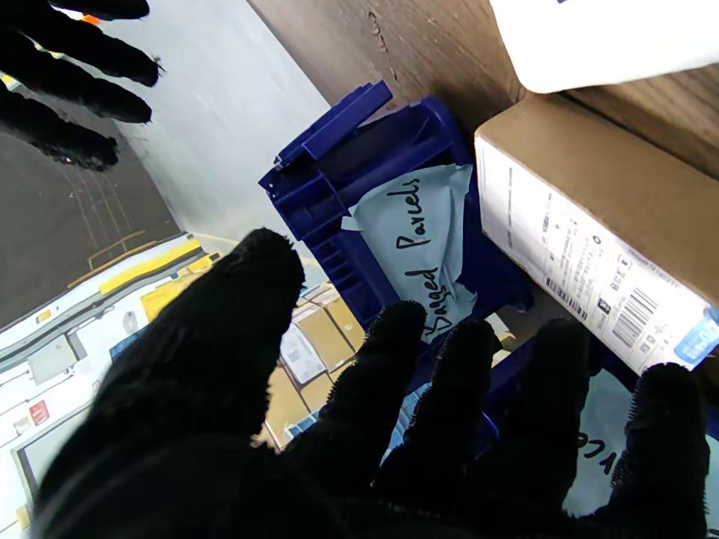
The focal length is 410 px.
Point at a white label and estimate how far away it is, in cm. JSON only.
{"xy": [639, 309], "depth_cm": 16.1}
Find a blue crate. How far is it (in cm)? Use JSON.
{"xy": [350, 154], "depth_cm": 29.6}
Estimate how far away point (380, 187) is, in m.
0.276
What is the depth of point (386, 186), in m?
0.277
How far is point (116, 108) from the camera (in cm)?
24.1
